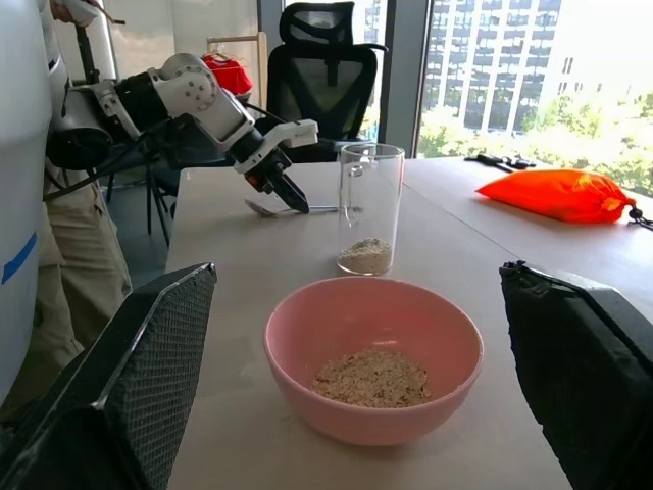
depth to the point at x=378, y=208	42 centimeters
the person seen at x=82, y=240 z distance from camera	87 centimeters
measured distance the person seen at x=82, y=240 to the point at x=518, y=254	87 centimeters
